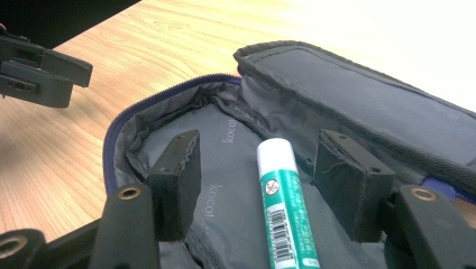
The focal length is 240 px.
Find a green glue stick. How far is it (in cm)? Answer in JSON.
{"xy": [293, 254], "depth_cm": 12.1}
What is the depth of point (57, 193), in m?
0.204
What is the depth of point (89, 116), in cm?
26.4
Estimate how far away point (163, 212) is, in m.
0.071
